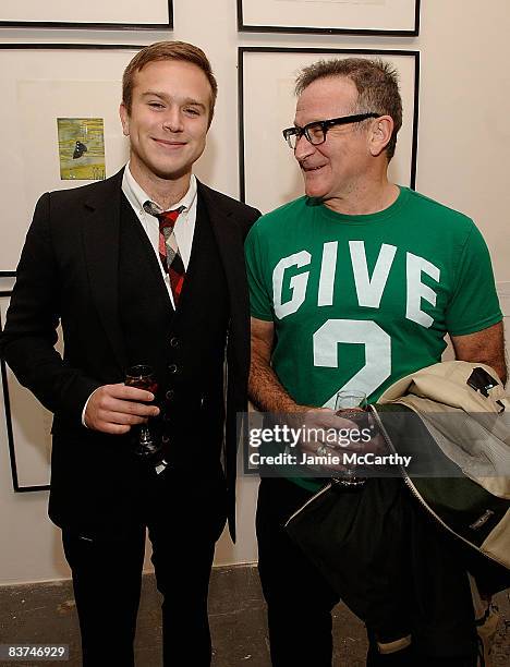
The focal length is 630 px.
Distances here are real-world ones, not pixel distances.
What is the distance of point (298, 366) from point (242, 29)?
1365 millimetres

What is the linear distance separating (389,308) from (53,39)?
159 cm

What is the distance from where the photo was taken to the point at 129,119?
1682 mm

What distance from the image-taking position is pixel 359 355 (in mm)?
1645

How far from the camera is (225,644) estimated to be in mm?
2410

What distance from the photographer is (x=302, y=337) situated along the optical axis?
1687mm

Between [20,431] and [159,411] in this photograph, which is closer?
[159,411]

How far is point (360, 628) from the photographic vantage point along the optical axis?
2467 millimetres

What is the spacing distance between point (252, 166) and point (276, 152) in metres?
0.11

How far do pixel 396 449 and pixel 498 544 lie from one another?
0.94 ft

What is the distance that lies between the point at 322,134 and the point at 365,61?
25cm

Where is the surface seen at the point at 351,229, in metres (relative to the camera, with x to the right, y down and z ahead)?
(0.25, -0.27, 1.66)

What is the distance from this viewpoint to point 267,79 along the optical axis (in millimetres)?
2393

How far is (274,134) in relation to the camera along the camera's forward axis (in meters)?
2.46

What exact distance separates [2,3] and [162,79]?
1.01 meters

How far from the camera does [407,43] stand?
2461 mm

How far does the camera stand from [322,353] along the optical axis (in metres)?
1.67

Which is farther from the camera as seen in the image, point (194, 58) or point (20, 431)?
point (20, 431)

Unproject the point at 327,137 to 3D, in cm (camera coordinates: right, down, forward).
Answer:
(19, -50, 164)

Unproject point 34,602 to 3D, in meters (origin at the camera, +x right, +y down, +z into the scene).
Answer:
(-0.93, 1.14, 2.68)
